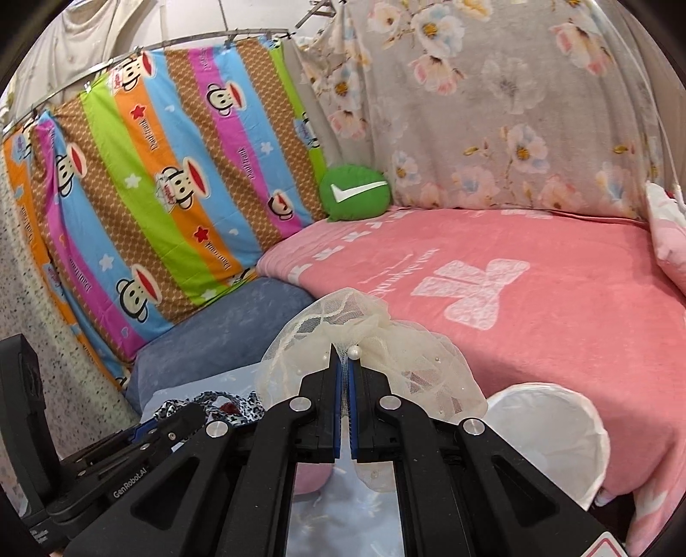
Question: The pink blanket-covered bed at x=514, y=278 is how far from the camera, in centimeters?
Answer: 51.0 centimeters

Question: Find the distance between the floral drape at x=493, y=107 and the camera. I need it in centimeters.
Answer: 63.1 centimeters

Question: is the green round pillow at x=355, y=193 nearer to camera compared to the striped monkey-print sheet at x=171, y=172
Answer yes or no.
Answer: No

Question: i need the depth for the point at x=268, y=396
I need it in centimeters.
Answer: 13.8 centimeters

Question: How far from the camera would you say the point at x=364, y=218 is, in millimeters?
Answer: 1279 millimeters

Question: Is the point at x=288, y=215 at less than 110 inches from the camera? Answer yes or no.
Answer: Yes

